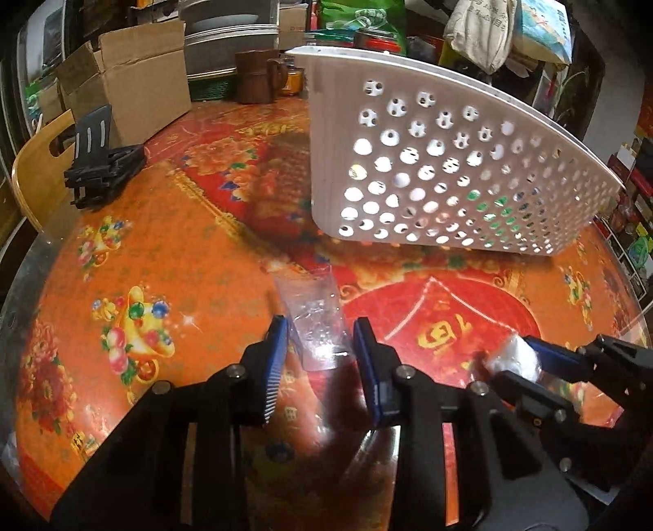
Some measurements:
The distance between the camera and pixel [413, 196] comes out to 0.131 m.
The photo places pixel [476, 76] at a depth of 0.641 m.
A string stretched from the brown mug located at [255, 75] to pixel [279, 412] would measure 0.498 m.
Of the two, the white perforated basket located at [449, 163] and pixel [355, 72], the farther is the white perforated basket located at [449, 163].
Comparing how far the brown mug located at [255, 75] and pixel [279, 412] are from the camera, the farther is the brown mug located at [255, 75].
